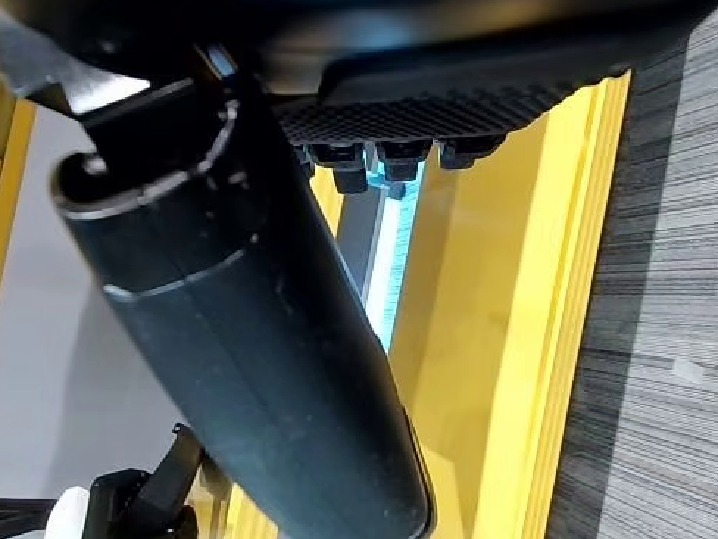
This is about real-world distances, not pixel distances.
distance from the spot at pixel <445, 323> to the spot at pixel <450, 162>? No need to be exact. My estimate is 0.77 m.
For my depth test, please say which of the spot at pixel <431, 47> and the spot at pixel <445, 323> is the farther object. The spot at pixel <445, 323>, it's more distant.
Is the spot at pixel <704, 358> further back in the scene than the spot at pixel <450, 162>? Yep
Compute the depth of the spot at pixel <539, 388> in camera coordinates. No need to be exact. It's 0.58 m away.
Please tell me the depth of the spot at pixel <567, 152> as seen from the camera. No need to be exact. About 0.63 m.
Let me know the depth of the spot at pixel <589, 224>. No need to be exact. Its depth is about 0.60 m.
